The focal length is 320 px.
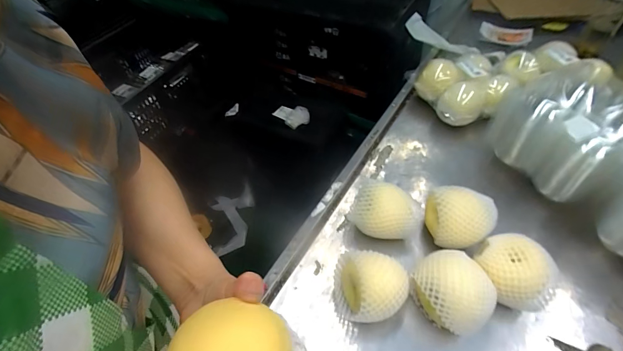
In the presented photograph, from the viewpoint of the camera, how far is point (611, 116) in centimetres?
56.2

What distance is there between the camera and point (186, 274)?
0.298 metres

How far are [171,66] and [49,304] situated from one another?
1.174 metres

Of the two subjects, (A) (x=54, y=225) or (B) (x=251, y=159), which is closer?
(A) (x=54, y=225)

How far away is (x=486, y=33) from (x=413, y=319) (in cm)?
92.7

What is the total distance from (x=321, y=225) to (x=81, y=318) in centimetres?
41.4

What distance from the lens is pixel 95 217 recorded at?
0.220m

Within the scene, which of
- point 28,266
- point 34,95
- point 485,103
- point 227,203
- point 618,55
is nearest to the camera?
point 28,266

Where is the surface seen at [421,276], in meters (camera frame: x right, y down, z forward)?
(0.151, 0.138, 0.434)

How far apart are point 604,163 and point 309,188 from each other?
985 millimetres

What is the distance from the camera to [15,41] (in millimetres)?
185

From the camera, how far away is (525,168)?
0.590m

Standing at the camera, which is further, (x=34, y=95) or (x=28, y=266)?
(x=34, y=95)

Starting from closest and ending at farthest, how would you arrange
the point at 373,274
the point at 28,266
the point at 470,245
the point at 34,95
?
the point at 28,266, the point at 34,95, the point at 373,274, the point at 470,245

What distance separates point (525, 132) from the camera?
1.931 ft

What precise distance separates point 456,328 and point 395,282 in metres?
0.094

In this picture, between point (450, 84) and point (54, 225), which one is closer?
point (54, 225)

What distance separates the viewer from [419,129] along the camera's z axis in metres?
0.733

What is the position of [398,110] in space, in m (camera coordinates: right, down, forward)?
(0.208, -0.156, 0.759)

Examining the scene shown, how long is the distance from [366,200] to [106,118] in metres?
0.376

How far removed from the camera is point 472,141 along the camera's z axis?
2.270 ft

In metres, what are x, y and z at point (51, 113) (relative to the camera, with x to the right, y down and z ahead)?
(-0.167, -0.040, 0.204)

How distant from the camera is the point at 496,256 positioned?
444 millimetres
